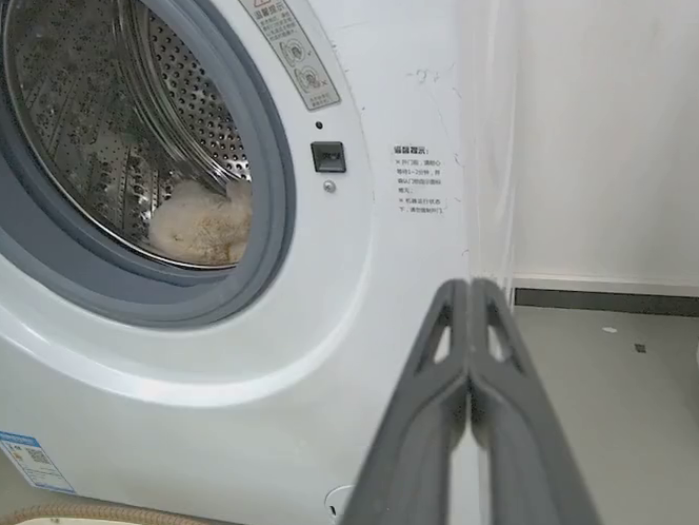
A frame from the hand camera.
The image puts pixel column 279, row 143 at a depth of 0.390 meters.
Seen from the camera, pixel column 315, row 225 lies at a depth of 0.413 meters.
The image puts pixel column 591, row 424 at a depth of 0.708 meters.
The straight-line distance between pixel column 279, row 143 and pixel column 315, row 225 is 0.065 meters.
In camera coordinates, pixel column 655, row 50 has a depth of 0.669 meters.
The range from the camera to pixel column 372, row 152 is 0.342 meters.
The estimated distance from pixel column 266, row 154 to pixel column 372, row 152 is 0.089 meters.
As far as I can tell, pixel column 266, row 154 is 0.393 meters from the camera.
